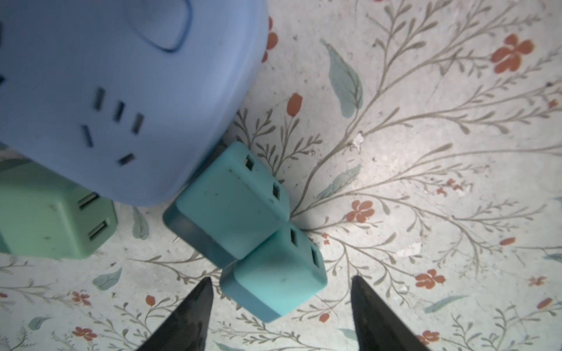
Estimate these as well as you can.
If a divider were set up midway between the block seen at 57,220 and the blue cube socket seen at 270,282, which compartment would the blue cube socket end up in, from the camera's view: left or right? Answer: right
If you subtract the horizontal image position of the blue cube socket from that of the block seen at 57,220, measured from the left edge, is the result positive? Answer: no
